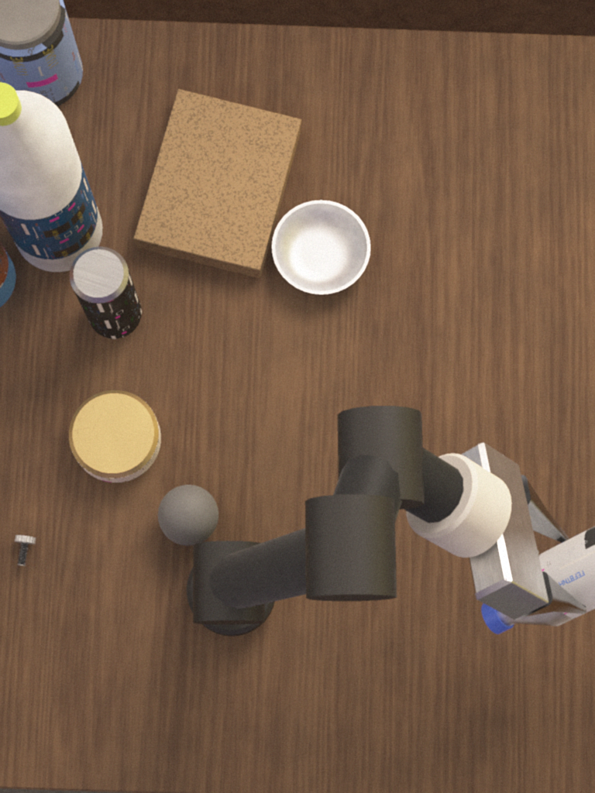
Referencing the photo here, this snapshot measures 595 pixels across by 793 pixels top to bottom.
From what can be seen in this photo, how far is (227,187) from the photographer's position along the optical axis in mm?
1418

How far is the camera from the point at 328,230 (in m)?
1.434

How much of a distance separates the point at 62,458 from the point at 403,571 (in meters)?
0.345

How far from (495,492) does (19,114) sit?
48.0cm

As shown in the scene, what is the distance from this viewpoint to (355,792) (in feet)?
4.338

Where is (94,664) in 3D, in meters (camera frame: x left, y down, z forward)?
(0.190, 0.251, 1.344)

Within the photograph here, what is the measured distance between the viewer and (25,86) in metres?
1.402

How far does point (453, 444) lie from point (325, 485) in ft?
0.430

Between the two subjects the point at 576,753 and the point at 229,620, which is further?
the point at 576,753

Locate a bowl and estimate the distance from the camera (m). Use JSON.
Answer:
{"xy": [321, 247], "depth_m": 1.431}

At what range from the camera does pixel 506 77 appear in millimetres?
1477

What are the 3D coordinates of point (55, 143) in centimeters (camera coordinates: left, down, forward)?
(20.1, -21.0, 119.2)

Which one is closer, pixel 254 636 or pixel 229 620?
pixel 229 620

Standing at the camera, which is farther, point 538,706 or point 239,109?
point 239,109

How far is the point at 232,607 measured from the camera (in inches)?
48.56

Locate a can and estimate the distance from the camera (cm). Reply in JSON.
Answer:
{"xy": [106, 292], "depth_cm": 128.3}

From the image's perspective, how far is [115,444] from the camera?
53.29 inches

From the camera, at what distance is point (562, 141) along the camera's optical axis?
1462 millimetres

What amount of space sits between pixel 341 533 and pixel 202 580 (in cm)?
29.6
